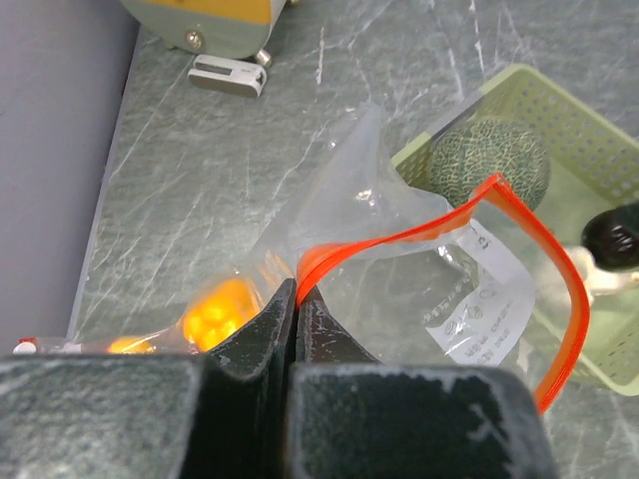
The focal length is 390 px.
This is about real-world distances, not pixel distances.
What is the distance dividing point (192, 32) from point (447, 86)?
34.6 centimetres

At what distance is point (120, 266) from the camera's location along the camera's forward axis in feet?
1.560

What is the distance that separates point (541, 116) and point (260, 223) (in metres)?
0.355

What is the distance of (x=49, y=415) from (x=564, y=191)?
537 mm

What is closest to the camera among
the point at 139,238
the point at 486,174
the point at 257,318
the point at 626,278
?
the point at 257,318

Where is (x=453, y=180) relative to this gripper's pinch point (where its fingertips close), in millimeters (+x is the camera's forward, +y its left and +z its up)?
(224, -128, 78)

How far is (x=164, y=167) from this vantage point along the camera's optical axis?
51.7 cm

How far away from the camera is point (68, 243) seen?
0.494 meters

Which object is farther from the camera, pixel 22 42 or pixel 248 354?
pixel 22 42

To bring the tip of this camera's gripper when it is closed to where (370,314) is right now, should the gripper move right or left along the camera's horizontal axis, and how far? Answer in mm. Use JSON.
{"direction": "right", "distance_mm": 55}

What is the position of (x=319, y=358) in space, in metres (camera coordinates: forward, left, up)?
(0.080, 0.000, -0.024)

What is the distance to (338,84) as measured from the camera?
540 mm

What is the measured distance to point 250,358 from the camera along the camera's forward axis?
7.9 cm

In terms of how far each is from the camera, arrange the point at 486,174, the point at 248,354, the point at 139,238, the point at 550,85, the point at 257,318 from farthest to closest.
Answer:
the point at 139,238
the point at 550,85
the point at 486,174
the point at 257,318
the point at 248,354

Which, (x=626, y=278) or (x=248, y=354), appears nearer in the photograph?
(x=248, y=354)

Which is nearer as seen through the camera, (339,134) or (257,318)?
(257,318)

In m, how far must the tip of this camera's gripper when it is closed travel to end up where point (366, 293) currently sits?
0.286

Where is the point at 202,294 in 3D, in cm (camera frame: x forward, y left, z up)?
(45.5, 13.6, -6.2)

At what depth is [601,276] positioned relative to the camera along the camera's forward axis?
0.387 meters

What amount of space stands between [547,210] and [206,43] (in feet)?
1.587

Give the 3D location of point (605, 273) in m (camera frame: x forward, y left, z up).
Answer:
(0.388, -0.288, -0.032)

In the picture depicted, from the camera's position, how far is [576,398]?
0.390m

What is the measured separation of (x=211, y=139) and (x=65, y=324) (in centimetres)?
29.8

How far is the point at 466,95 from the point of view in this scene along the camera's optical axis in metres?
0.519

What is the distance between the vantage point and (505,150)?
0.351 metres

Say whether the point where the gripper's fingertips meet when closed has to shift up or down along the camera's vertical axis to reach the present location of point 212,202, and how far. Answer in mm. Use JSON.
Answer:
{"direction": "up", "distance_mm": 69}

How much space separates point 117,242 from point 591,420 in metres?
0.560
